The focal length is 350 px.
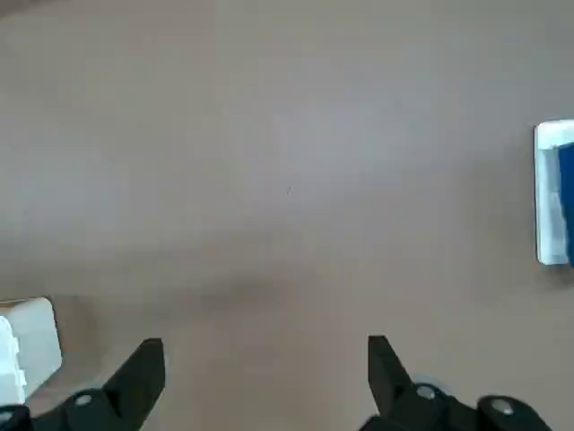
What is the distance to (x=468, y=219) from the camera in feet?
1.933

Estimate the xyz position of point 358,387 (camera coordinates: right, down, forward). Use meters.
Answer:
(0.126, 0.306, 0.620)

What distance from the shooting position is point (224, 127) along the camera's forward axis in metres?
0.577

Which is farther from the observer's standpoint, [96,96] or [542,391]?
[542,391]

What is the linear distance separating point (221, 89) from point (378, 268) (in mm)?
401

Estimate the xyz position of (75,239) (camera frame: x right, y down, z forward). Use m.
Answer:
(-0.368, 0.038, 0.597)

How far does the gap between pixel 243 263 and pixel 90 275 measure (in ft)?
0.887

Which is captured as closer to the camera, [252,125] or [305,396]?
[252,125]

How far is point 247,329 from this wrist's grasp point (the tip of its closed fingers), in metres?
0.482

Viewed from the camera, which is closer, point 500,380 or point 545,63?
point 545,63

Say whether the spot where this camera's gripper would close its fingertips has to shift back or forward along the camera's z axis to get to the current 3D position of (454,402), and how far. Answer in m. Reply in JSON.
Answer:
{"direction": "back", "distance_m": 0.057}

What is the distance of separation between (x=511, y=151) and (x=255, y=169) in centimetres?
43.1

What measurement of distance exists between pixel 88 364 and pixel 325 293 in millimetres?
444

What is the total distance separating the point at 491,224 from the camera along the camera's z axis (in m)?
0.589

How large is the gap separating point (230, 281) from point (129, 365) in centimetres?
49.0

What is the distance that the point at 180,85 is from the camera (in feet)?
1.871

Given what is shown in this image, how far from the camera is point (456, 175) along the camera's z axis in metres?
0.582

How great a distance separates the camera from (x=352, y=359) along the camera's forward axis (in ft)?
2.019

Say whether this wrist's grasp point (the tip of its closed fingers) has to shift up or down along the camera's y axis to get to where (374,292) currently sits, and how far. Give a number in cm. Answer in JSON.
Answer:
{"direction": "down", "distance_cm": 7.6}

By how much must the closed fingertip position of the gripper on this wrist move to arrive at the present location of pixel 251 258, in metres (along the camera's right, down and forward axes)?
(-0.054, 0.016, 0.443)

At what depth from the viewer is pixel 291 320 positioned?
60.9 cm

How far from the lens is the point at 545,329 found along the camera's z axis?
0.607 m

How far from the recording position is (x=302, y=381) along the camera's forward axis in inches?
24.41

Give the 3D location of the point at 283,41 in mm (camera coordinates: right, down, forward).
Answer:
(-7, -285, 562)

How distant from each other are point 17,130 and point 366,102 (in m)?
0.586
